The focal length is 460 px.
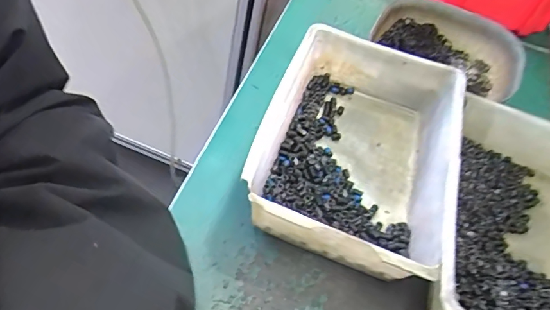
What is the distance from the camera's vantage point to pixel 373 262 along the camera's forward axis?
0.302 metres

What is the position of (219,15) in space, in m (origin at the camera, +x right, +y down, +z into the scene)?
(-0.092, -0.234, 0.768)

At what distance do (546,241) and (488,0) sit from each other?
274mm

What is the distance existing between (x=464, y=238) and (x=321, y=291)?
112 millimetres

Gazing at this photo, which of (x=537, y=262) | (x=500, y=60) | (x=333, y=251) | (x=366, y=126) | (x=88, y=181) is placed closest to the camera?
(x=88, y=181)

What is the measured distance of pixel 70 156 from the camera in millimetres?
252

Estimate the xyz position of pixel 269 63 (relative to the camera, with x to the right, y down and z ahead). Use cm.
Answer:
(-0.5, -9.0, 45.7)

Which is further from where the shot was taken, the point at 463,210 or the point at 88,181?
the point at 463,210

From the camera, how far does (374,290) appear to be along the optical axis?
321mm

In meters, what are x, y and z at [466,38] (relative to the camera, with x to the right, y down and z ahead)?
(0.207, -0.126, 0.506)

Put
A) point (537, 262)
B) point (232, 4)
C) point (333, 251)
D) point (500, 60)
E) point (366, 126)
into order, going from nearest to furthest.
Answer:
point (333, 251) < point (537, 262) < point (366, 126) < point (500, 60) < point (232, 4)

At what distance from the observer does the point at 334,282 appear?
1.050 feet

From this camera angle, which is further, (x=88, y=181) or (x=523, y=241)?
(x=523, y=241)

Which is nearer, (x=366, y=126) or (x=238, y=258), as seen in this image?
(x=238, y=258)

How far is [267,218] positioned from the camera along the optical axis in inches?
11.88

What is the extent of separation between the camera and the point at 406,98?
0.427m

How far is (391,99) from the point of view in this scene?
0.432m

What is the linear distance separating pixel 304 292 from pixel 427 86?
218 millimetres

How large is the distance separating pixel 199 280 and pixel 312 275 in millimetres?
78

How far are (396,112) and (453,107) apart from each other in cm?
5.9

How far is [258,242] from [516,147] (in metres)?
0.238

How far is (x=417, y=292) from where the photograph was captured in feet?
1.060

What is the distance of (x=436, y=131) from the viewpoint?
0.383 m
